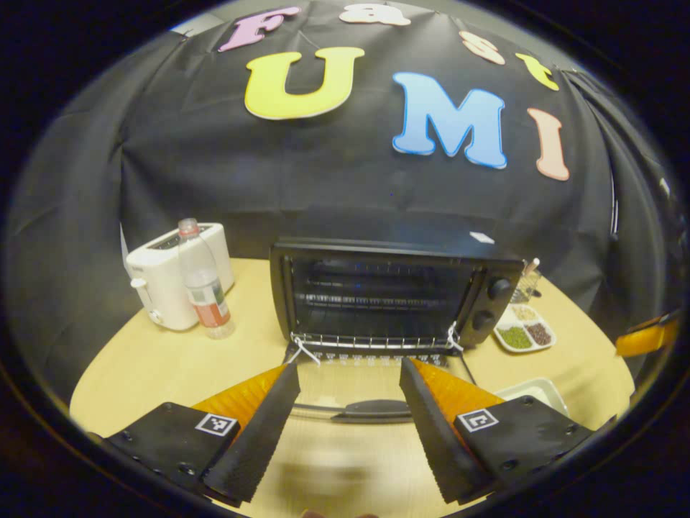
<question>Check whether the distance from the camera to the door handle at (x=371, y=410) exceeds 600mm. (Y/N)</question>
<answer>N</answer>
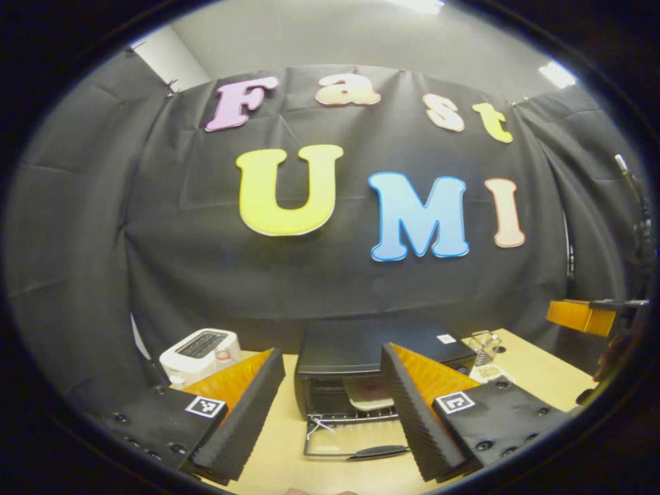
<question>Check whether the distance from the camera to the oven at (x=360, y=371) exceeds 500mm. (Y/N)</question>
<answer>N</answer>
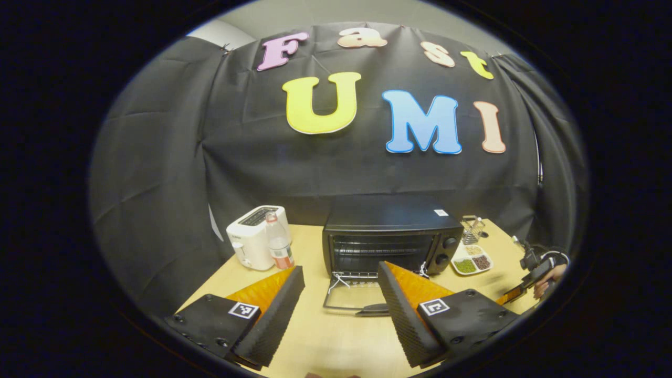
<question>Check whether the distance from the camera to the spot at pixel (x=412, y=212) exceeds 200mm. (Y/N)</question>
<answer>Y</answer>
